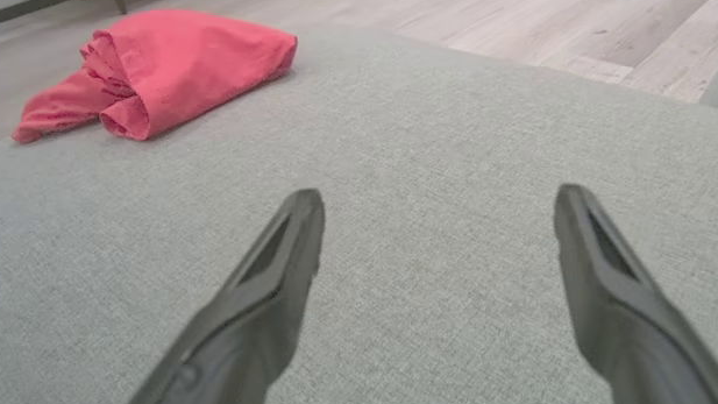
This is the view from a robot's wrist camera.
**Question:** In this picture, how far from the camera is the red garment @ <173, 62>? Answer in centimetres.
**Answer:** Approx. 41.7 cm

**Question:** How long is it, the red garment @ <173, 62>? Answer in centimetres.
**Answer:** Approx. 19.8 cm

